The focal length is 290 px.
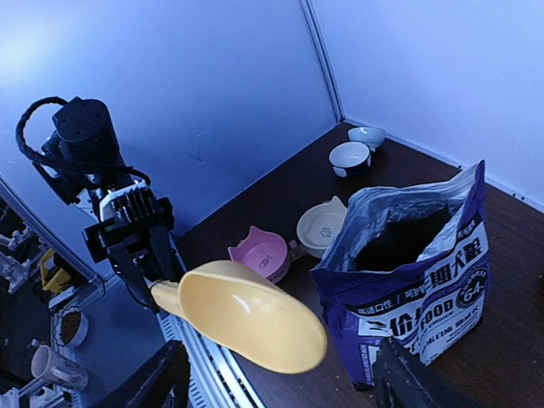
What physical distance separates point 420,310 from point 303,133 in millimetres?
817

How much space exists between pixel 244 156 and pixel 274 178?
4.77 inches

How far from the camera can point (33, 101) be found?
0.501 meters

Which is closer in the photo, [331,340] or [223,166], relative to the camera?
[331,340]

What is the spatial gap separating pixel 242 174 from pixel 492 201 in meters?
0.732

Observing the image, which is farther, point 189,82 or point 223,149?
point 223,149

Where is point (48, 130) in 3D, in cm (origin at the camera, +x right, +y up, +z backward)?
(-57.7, 18.1, -55.5)

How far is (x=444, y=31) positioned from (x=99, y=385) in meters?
1.173

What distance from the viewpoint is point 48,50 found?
47.1cm

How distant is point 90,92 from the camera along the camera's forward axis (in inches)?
22.80

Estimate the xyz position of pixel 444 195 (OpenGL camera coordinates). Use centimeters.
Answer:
(18.5, 0.8, -28.0)

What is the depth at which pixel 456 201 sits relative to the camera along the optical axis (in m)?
0.283

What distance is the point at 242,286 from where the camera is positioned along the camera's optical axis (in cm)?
14.3

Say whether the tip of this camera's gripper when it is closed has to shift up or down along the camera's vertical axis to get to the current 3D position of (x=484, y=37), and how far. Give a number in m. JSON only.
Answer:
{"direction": "up", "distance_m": 0.385}

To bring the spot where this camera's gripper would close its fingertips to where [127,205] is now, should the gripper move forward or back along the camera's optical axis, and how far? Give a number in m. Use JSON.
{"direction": "forward", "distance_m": 0.107}

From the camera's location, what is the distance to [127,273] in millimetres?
249

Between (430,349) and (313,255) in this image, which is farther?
(313,255)

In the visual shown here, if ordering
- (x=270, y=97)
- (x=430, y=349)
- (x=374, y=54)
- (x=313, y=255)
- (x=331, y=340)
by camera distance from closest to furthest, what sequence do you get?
(x=430, y=349), (x=331, y=340), (x=313, y=255), (x=374, y=54), (x=270, y=97)

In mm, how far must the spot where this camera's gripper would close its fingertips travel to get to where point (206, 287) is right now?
82

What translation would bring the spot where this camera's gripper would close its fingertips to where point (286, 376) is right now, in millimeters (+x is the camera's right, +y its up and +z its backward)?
(18, -263, -366)

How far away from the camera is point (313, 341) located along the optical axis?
114 mm

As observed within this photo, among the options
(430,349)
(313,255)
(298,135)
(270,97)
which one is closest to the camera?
(430,349)

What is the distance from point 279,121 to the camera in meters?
0.918

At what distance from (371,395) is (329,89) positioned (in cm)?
91.7

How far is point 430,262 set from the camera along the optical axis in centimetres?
21.7

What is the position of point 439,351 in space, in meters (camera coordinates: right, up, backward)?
(0.240, -0.219, -0.337)

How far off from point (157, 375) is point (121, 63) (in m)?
0.744
